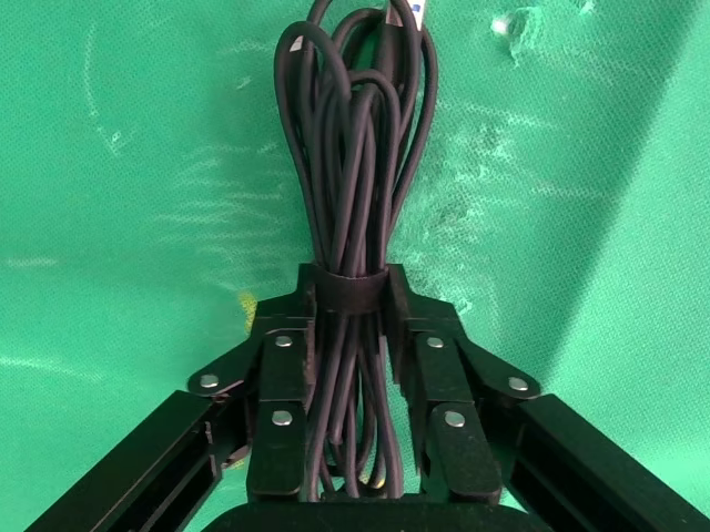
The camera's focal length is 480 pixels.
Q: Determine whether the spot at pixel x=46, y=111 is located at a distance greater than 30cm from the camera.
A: no
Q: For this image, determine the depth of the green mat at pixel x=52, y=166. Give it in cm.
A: approx. 16.0cm
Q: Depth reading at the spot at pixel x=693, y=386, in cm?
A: approx. 18.6cm
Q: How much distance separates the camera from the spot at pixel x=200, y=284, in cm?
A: approx. 17.1cm
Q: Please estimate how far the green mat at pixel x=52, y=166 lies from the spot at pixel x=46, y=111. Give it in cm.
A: approx. 1.8cm
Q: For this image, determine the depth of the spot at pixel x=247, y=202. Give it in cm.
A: approx. 16.5cm
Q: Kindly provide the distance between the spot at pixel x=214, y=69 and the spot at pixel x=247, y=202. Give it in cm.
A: approx. 4.4cm
